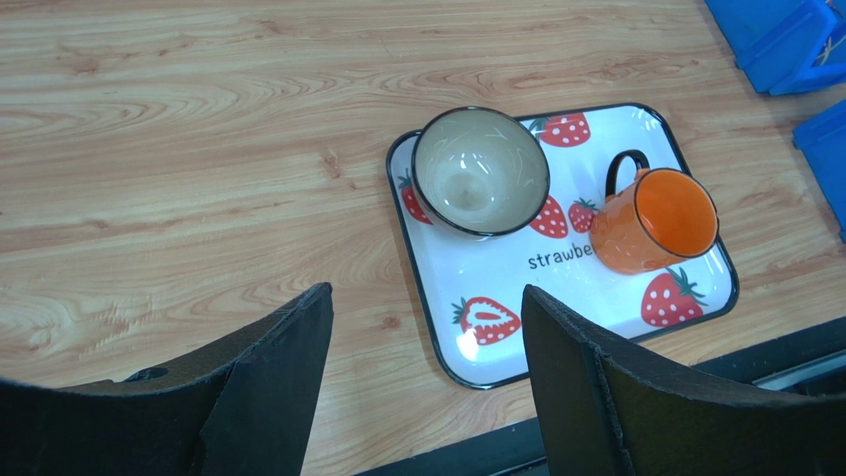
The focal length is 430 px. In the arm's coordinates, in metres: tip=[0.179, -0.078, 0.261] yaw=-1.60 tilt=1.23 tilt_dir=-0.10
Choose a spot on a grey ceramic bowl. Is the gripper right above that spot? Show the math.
Grey ceramic bowl: at (480, 170)
Spot straight below the gripper: (375, 357)
Error right in the image ≈ 0.097 m
Error up in the image ≈ 0.188 m
Image right, in the arm's axes = (cos(yaw), sin(yaw)) = (cos(-1.60), sin(-1.60)) = (-0.029, -1.000)
Image up, in the arm's axes = (-sin(yaw), cos(yaw)) = (1.000, -0.029)
Move = error right × image right + error up × image up = 0.097 × (-0.029, -1.000) + 0.188 × (1.000, -0.029) = (0.185, -0.102) m
Goal = tip + move = (0.179, -0.078) + (0.185, -0.102) = (0.364, -0.180) m
Length of the move = √(0.185² + (-0.102)²) = 0.211 m
Lined up (within 0.02 m)? 0.211 ≥ 0.02, so no
